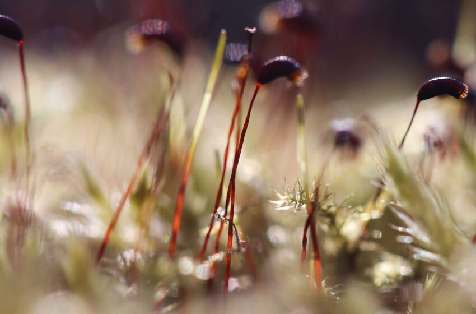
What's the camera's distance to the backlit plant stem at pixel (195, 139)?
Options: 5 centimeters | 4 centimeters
4 centimeters
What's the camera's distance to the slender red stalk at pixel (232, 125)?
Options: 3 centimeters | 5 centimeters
3 centimeters
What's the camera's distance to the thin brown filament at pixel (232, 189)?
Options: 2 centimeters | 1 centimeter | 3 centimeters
3 centimeters
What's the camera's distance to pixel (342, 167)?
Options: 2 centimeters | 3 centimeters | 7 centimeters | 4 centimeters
4 centimeters
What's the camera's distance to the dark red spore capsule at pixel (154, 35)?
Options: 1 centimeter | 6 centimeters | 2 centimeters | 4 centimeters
4 centimeters
